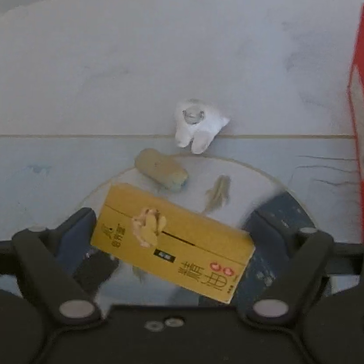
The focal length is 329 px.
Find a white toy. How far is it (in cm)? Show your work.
Location: (198, 124)
Opposite edges: (177, 146), (210, 104)
Size in the image = √((210 − 177)² + (146 − 104)²) = 53 px
True size ≈ 4.7 cm
Distance from the camera = focal length × true size ÷ size in the image = 329 × 4.7 ÷ 53 = 29.2 cm
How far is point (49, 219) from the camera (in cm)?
30.0
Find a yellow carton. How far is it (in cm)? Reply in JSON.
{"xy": [182, 247], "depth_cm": 12.4}
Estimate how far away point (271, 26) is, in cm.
37.1
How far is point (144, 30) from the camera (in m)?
0.419
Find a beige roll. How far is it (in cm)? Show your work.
Location: (161, 170)
Opposite edges: (153, 182), (170, 155)
Size in the image = √((170 − 153)² + (182 − 155)²) = 32 px
True size ≈ 2.8 cm
Distance from the camera = focal length × true size ÷ size in the image = 329 × 2.8 ÷ 32 = 28.8 cm
